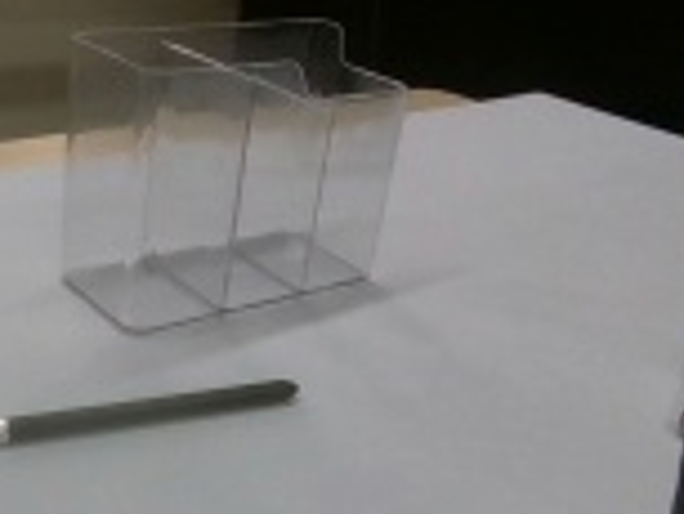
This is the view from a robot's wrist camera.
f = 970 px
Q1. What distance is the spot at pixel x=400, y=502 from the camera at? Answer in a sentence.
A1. Measured from the camera, the spot at pixel x=400, y=502 is 295 mm away.

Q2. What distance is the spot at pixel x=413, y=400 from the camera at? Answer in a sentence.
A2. Measured from the camera, the spot at pixel x=413, y=400 is 351 mm away.

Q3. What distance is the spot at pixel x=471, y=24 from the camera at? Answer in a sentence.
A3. Measured from the camera, the spot at pixel x=471, y=24 is 1524 mm away.

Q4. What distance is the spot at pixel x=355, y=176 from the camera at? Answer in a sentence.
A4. Measured from the camera, the spot at pixel x=355, y=176 is 402 mm away.

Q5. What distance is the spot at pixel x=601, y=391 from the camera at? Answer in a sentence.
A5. Measured from the camera, the spot at pixel x=601, y=391 is 382 mm away.

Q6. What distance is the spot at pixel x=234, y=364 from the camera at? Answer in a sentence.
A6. Measured from the camera, the spot at pixel x=234, y=364 is 352 mm away.

